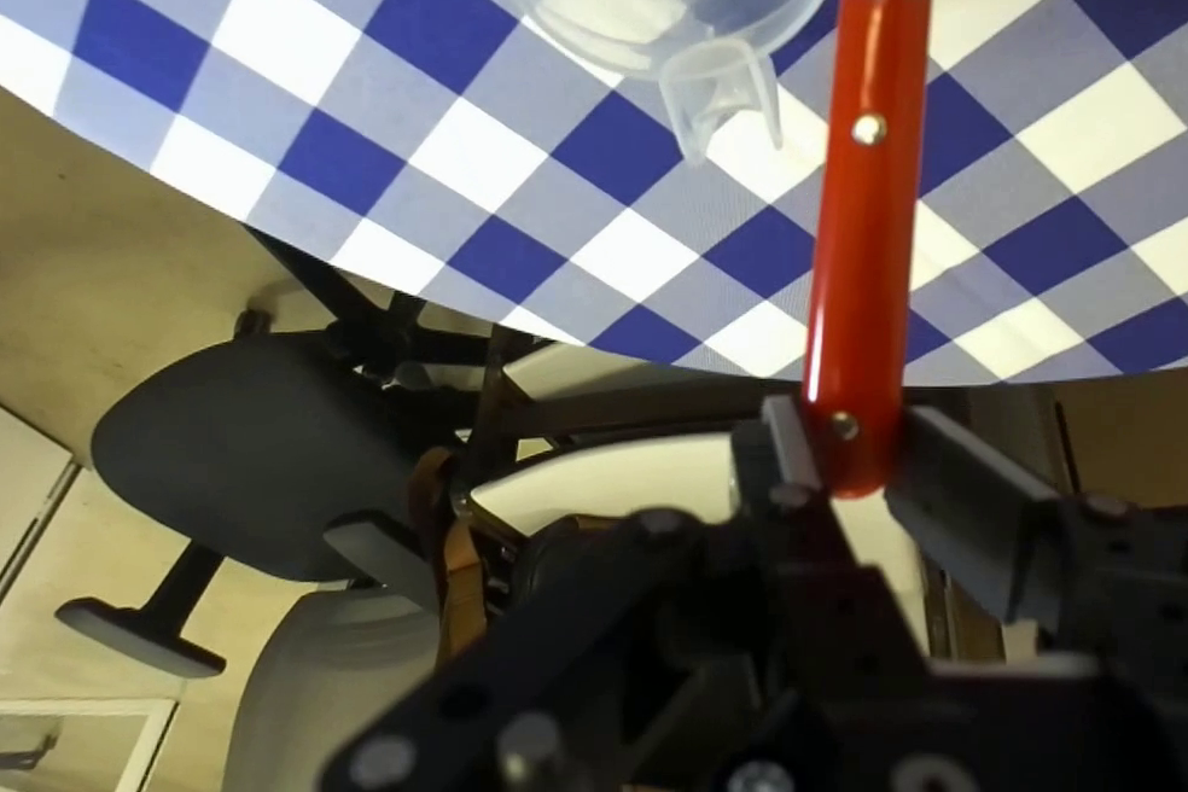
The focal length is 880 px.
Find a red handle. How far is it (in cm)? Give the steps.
Position in the image: (860, 301)
Opposite edges: (817, 240), (911, 247)
Span in pixels = sqrt((911 - 817)^2 + (247 - 240)^2) = 94 px
True span ≈ 1.7 cm
Distance from the camera = focal length * true span / span in pixels = 880 * 1.7 / 94 = 15.9 cm
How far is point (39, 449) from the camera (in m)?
2.194
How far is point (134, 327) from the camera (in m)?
1.815
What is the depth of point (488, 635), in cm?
10.1
